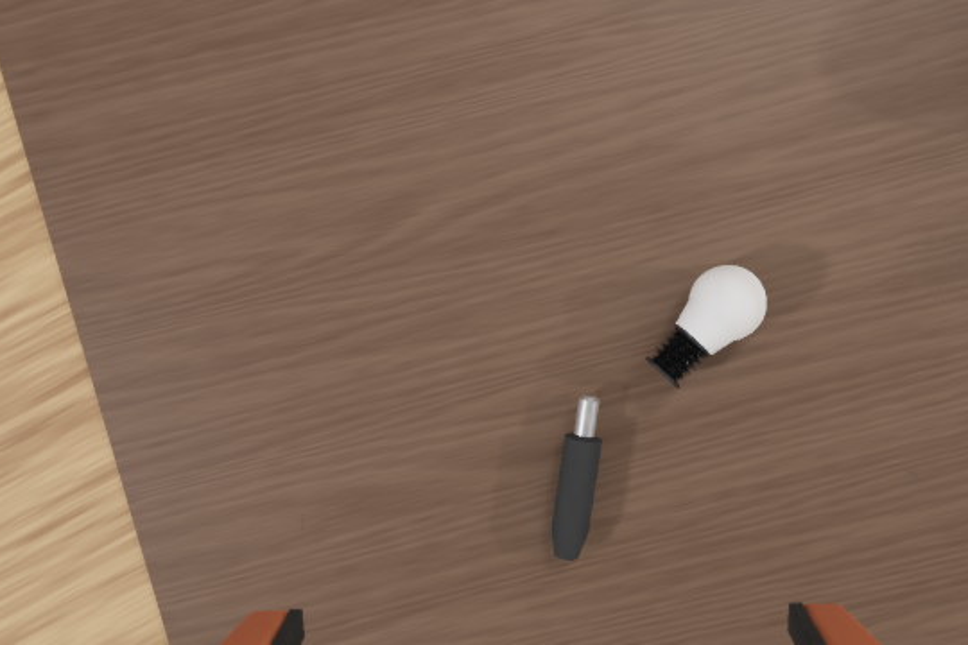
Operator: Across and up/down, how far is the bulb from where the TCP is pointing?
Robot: 1.6 inches to the right, 1.0 inches up
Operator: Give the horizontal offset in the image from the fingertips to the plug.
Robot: 0.3 inches to the right
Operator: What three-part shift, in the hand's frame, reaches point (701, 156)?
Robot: 1.6 inches to the right, 2.5 inches up, 4.3 inches forward
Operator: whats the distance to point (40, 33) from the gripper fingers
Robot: 7.7 inches
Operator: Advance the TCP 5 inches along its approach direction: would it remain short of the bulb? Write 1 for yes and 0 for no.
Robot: 0
